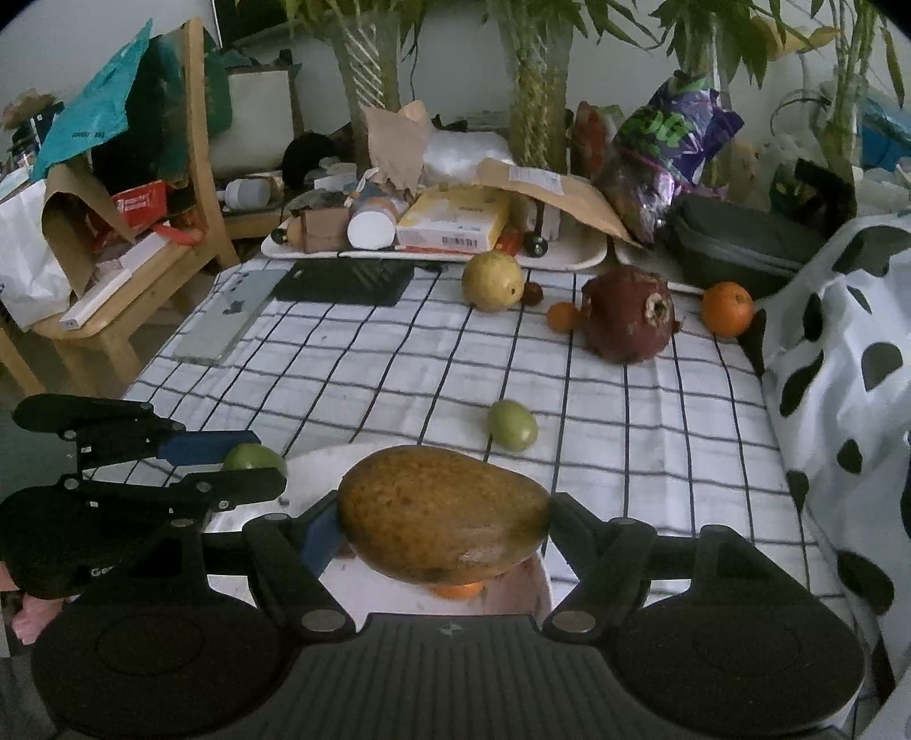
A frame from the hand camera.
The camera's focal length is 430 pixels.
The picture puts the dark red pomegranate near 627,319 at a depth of 28.0 centimeters.
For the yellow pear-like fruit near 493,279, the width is 5.4 centimeters.
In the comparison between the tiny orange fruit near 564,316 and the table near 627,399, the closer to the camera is the table.
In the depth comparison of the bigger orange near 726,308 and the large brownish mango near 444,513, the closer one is the large brownish mango.
